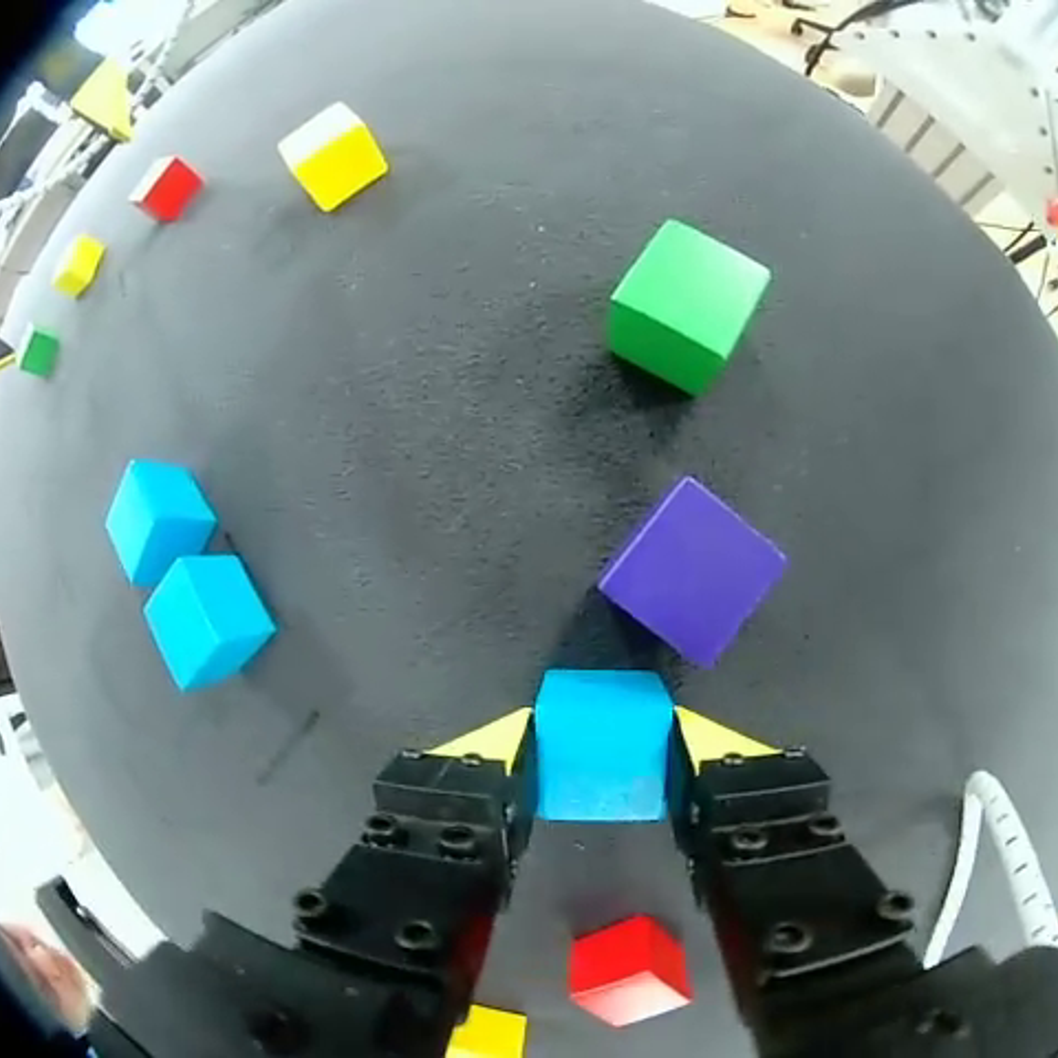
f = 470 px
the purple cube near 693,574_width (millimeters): 30
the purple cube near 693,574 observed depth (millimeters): 94
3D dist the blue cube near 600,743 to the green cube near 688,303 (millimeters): 101
